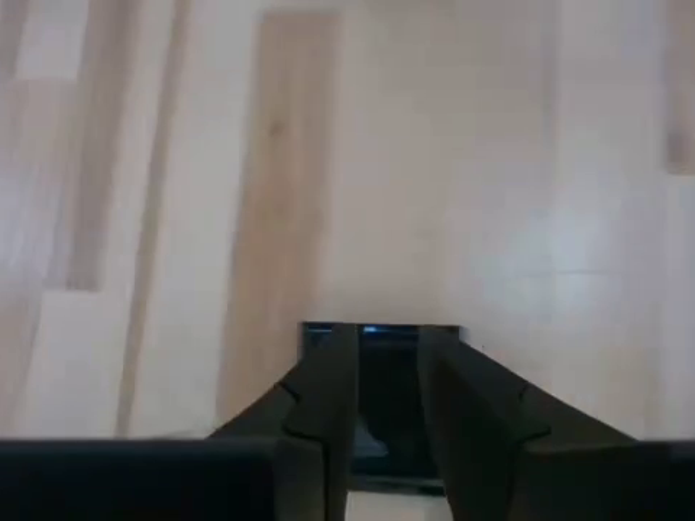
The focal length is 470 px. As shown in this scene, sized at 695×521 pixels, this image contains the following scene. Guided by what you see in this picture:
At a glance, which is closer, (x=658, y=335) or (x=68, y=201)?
(x=658, y=335)

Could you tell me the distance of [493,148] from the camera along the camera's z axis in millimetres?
199

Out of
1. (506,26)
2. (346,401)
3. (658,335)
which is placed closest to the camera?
(346,401)

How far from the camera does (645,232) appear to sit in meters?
0.187

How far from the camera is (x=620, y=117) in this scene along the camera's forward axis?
7.67 inches

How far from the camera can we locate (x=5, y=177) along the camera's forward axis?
8.85 inches

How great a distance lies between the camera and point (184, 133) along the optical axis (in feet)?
0.712

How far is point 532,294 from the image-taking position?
0.189 meters

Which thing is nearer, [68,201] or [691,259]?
[691,259]

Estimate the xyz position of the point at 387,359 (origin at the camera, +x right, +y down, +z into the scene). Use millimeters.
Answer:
(16, 39, 186)

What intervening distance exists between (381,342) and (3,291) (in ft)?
0.582

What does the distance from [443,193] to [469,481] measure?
5.57 inches

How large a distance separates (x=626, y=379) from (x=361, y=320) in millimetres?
105

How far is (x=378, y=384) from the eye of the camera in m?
0.185

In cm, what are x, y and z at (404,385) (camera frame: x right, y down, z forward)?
(2.2, 4.9, 18.4)

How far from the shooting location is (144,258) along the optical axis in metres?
0.211

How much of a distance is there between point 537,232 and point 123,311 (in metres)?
0.182

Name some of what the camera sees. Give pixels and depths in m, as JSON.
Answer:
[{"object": "plate", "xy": [380, 345], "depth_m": 0.187}]
